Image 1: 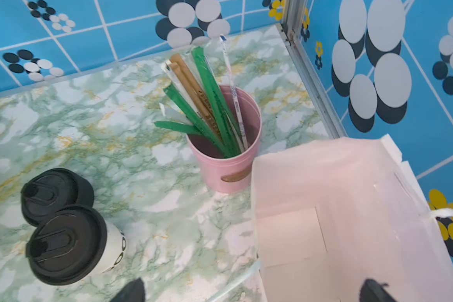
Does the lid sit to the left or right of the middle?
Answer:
left
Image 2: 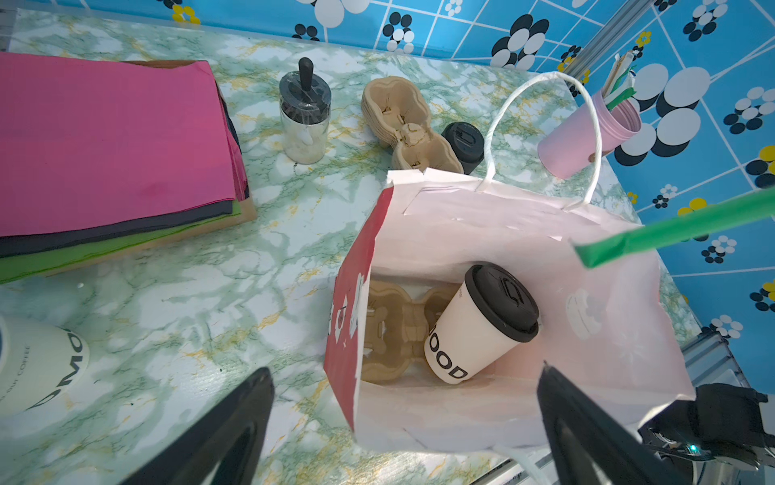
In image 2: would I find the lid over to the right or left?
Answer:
right
